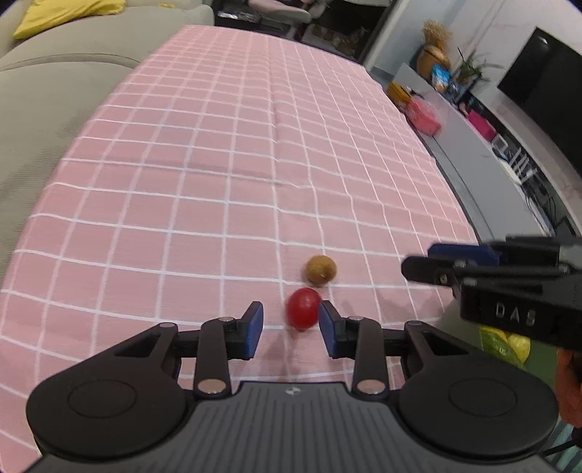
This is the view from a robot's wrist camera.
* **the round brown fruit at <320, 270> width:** 25 millimeters.
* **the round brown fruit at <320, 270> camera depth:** 216 millimeters.
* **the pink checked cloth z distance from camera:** 269 millimeters.
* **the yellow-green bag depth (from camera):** 145 millimeters.
